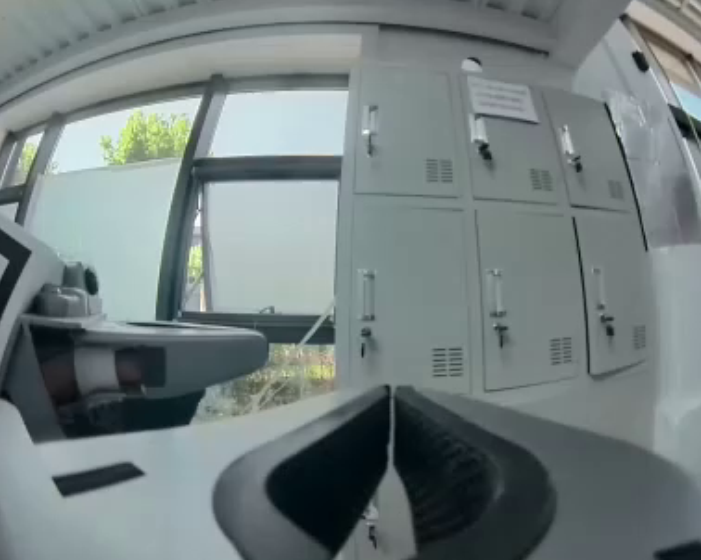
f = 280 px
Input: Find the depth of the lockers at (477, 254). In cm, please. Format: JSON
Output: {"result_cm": 58.7}
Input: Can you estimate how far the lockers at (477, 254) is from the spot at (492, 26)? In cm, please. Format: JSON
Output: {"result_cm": 164.6}
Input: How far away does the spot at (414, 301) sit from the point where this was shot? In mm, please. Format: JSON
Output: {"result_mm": 582}
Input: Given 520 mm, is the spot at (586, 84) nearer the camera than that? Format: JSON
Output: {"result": false}
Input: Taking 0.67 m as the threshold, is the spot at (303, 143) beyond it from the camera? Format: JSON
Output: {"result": true}
